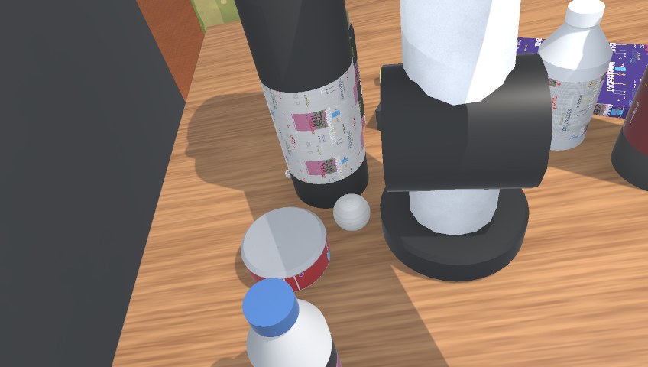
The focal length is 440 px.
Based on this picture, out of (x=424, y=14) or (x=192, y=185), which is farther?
(x=192, y=185)

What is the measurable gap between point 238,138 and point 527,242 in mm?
379

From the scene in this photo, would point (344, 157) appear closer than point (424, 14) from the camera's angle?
No

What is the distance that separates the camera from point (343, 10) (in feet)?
1.167

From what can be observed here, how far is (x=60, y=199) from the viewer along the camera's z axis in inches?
21.32

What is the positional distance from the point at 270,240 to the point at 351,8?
1.806ft

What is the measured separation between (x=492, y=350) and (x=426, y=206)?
0.417 feet

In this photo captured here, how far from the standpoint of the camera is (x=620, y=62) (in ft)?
1.798

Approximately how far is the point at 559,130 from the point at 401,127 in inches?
9.87

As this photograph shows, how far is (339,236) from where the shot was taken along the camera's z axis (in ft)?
1.496

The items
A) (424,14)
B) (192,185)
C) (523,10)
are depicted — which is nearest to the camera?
(424,14)

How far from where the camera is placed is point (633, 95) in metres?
0.504

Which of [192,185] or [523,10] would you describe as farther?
[523,10]

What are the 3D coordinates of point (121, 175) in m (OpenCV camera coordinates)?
(-0.318, -0.013, 0.689)

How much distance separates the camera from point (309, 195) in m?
0.477

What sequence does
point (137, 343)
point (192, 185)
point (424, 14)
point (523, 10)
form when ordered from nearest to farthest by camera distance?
point (424, 14)
point (137, 343)
point (192, 185)
point (523, 10)

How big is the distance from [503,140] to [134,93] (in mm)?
671

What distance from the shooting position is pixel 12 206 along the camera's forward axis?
46.6 cm

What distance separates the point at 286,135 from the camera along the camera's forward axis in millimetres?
421

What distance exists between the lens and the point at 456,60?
0.288m

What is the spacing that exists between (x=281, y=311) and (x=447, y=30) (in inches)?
7.91

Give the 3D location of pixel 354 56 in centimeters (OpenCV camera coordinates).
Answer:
(3.3, -14.1, 48.6)

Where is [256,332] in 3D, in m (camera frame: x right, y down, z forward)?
(-0.039, 0.087, 0.255)
